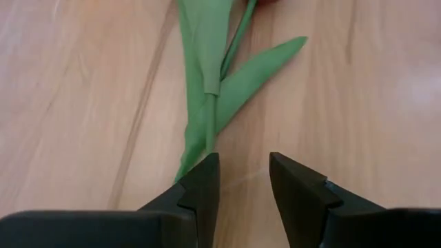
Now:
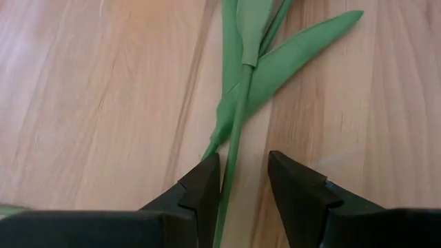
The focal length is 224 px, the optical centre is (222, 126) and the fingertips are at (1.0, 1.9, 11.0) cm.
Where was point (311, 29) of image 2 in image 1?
[263, 55]
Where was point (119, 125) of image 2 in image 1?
[69, 131]
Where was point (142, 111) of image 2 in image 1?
[95, 118]
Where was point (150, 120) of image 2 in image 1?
[102, 128]
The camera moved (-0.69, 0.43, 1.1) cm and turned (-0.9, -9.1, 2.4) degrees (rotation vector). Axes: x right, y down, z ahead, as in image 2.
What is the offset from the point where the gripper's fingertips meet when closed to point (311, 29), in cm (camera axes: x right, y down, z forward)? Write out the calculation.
In image 1: (263, 55)
Lens distortion: small
Without the rotation = (263, 55) rotated by (0.9, 9.1, -2.4) degrees = (298, 45)
Parallax in y = 45 - 29 = 16 px
Pixels from centre = 45 - 126 = -81 px
Depth = (focal length * move down - pixels from centre * move ahead) / parallax = (224 * 0.43 - (-81) * 1.1) / 16 = (96.32 - (-89.1)) / 16 = 185.42 / 16 = 11.6 cm
Right of the camera = (x - centre x) * depth / focal length = (311 - 222) * 11.6 / 224 = 4.6 cm
Down from the camera = (y - centre y) * depth / focal length = (29 - 126) * 11.6 / 224 = -5.0 cm
From the fingertips = (right, down, depth) - fingertips = (4.6, -5.0, 11.6) - (1.0, 1.9, 11.0) = (3.6, -6.9, 0.6) cm
If I closed now, would that point be between the fingertips? no
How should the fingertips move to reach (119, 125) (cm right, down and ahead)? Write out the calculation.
In image 1: (69, 131)
Lens distortion: small
Without the rotation = (69, 131) rotated by (0.9, 9.1, -2.4) degrees = (117, 132)
Parallax in y = 132 - 125 = 7 px, too small to triangulate
Estimated depth ≈ 12.2 cm
Right of the camera = (x - centre x) * depth / focal length = (119 - 222) * 12.2 / 224 = -5.6 cm
Down from the camera = (y - centre y) * depth / focal length = (125 - 126) * 12.2 / 224 = -0.1 cm
From the fingertips = (right, down, depth) - fingertips = (-5.6, -0.1, 12.2) - (1.0, 1.9, 11.0) = (-6.6, -2.0, 1.2) cm
If I closed now, would that point be between the fingertips? no
